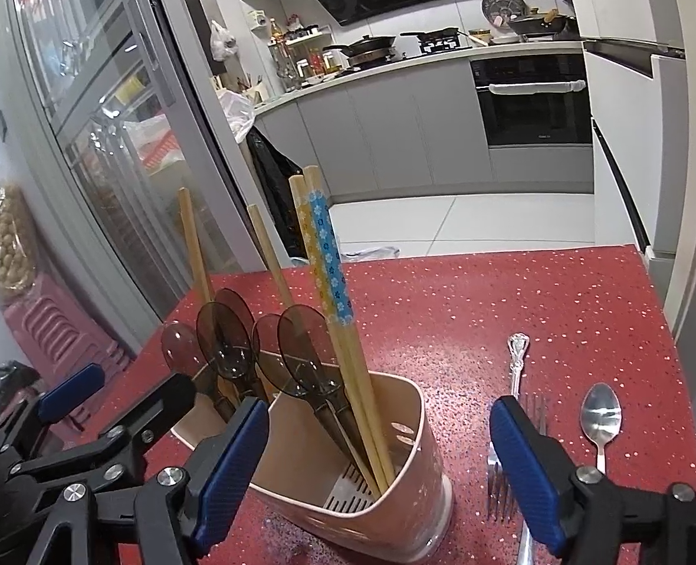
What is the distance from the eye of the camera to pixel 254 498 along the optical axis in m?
0.28

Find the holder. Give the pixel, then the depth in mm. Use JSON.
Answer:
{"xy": [422, 494], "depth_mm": 153}

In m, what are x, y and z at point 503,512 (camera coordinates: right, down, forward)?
(0.106, 0.159, 0.198)

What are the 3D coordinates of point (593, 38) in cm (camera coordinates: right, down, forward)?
(57.5, -62.0, 58.0)

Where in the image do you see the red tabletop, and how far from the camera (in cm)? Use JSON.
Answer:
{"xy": [593, 319], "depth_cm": 30.1}

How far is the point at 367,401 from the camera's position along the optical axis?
180 mm

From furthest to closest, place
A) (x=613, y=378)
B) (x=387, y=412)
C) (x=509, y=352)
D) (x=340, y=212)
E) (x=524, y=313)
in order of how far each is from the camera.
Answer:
(x=340, y=212) > (x=524, y=313) > (x=509, y=352) > (x=613, y=378) > (x=387, y=412)

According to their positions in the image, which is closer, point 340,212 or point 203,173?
point 203,173

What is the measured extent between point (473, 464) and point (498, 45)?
175.6cm

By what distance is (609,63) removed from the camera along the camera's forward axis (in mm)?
485

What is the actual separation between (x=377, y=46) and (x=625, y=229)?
1.74 metres

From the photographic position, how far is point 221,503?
0.07 metres

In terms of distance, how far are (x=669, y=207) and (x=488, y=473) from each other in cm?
39.7

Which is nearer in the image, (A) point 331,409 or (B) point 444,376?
(A) point 331,409

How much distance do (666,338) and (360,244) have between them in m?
1.59

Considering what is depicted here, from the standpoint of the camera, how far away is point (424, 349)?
356 millimetres

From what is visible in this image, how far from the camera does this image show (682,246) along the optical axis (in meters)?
0.25

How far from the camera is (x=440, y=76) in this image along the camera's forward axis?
4.983 ft

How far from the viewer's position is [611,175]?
26.41 inches
